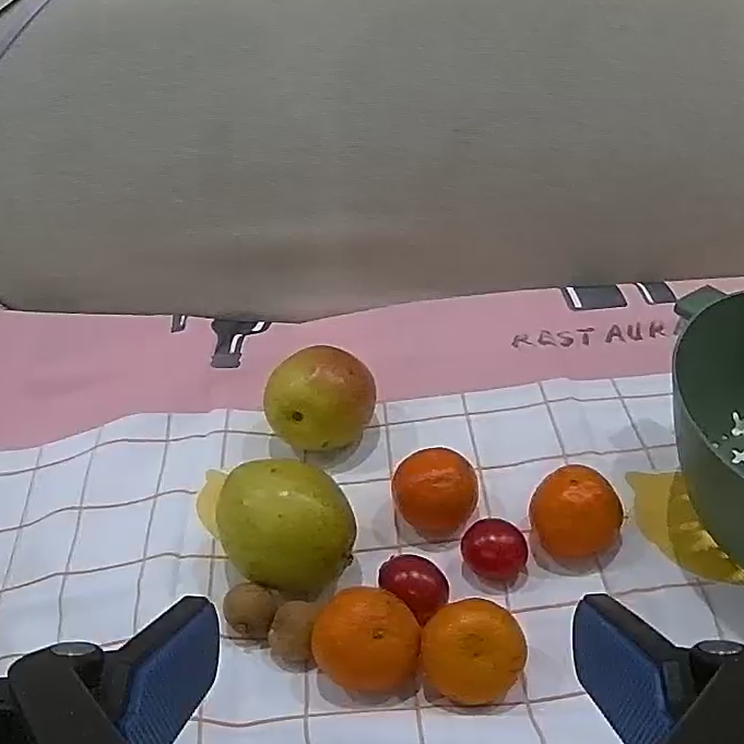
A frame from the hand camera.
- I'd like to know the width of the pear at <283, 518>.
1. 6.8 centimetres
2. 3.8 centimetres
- 1. 6.8 centimetres
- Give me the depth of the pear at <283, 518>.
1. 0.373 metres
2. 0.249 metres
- 1. 0.373 metres
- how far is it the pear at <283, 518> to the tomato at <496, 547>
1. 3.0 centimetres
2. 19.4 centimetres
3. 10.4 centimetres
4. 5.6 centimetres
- 3. 10.4 centimetres
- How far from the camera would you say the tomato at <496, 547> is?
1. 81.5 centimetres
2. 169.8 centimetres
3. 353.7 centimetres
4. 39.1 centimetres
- 4. 39.1 centimetres
